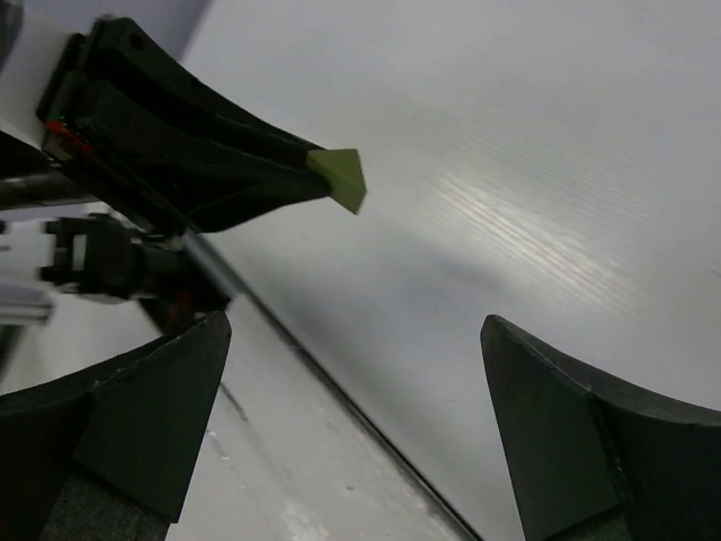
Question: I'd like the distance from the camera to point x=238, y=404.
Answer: Approximately 46.8 cm.

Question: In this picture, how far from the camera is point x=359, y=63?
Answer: Approximately 46.0 cm.

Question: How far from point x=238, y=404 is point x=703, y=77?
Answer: Approximately 48.7 cm.

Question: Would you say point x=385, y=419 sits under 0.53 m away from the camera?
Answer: Yes.

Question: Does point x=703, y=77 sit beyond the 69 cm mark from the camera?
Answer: No.

